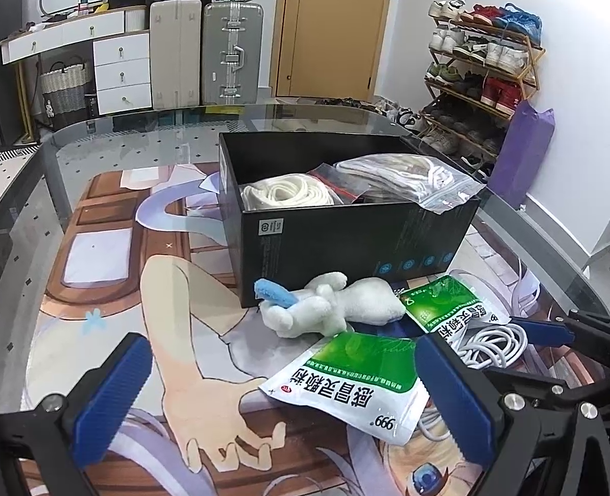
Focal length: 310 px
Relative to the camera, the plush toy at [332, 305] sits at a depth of 170 millimeters.
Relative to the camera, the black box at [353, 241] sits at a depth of 183 millimeters.
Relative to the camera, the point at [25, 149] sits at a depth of 1276 millimeters.
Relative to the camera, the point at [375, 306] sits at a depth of 184 millimeters.
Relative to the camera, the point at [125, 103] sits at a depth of 1508 millimeters.
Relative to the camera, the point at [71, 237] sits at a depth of 214 millimeters.
